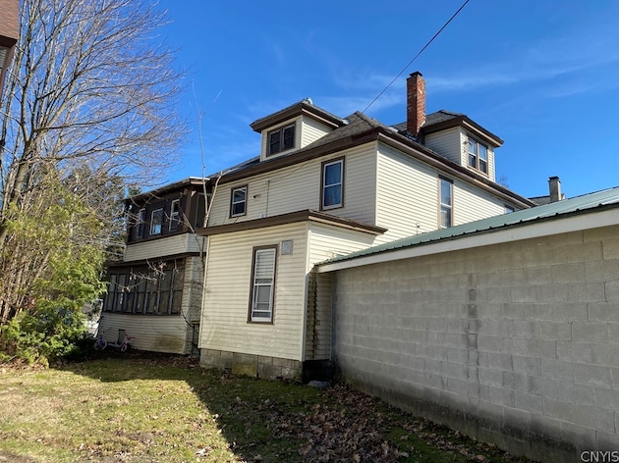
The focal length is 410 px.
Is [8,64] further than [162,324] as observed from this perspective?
No

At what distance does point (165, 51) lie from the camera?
14113 mm

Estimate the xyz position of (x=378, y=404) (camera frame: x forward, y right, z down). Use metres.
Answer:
(7.73, 1.29, 3.24)

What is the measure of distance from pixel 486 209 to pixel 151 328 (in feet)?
48.0

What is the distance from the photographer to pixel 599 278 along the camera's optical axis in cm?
456

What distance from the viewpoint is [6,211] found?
1189 centimetres

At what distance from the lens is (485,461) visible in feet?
16.3

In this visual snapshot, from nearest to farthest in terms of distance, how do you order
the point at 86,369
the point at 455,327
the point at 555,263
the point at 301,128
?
1. the point at 555,263
2. the point at 455,327
3. the point at 86,369
4. the point at 301,128

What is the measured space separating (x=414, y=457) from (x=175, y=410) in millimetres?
4246

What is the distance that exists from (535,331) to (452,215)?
1004 centimetres

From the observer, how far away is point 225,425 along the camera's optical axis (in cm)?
650

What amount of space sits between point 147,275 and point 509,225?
53.8ft

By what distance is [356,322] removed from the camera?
9.27 meters

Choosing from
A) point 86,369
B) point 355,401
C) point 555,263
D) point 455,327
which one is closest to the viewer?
point 555,263

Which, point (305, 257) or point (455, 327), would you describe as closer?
point (455, 327)

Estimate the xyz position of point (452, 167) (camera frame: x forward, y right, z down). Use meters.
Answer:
(14.57, 5.03, -2.27)

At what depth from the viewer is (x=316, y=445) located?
221 inches

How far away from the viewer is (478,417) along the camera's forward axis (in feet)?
18.9

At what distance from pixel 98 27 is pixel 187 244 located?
8.06m

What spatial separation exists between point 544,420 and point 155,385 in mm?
7964

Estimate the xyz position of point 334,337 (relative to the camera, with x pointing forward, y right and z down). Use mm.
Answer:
(10048, 609, 2591)

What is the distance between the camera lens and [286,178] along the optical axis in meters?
14.7
